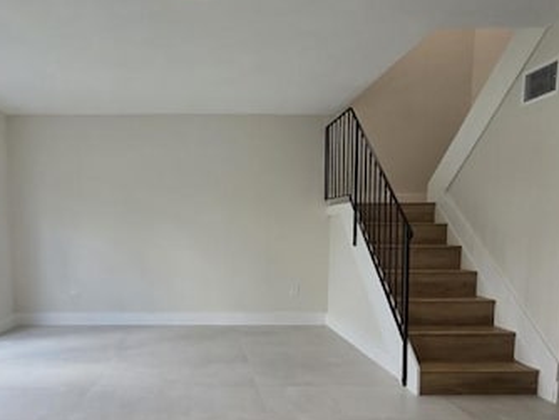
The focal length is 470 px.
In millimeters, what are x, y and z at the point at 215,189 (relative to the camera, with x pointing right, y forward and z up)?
(-841, 5930, 232)

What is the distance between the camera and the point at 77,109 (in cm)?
543

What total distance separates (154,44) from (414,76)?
373cm

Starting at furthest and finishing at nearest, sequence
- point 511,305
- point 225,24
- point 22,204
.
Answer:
point 22,204 → point 511,305 → point 225,24

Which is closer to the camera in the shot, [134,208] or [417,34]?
[417,34]

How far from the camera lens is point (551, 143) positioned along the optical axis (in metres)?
3.78

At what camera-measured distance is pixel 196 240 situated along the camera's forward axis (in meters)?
5.86

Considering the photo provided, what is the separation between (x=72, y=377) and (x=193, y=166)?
3121 millimetres

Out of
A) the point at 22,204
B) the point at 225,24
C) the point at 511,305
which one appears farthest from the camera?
the point at 22,204

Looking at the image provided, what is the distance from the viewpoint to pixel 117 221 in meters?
5.70

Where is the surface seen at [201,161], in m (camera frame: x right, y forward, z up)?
(-1.00, 5.92, 0.58)

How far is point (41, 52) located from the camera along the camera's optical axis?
363 centimetres

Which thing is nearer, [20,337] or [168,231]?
[20,337]

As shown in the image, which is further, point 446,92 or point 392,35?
point 446,92

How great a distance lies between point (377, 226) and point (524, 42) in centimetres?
189

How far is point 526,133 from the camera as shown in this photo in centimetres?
406

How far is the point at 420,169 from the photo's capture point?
6.34 meters

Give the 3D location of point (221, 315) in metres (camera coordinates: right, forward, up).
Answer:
(-0.76, 5.86, -1.35)

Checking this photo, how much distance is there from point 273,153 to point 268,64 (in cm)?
190

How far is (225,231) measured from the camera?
19.4 feet

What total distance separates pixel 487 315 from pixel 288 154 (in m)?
2.95

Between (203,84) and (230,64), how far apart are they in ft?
2.02

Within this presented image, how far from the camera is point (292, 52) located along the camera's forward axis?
4.02 m
